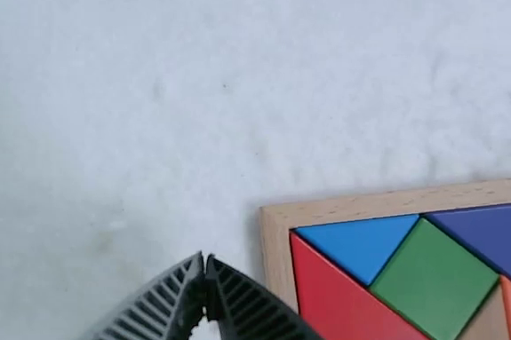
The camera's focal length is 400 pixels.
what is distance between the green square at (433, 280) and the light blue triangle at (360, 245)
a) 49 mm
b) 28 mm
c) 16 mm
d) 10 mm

b

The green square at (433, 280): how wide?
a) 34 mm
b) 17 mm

a

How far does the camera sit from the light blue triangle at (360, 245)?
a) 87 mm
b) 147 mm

b

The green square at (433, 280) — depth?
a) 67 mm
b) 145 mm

b

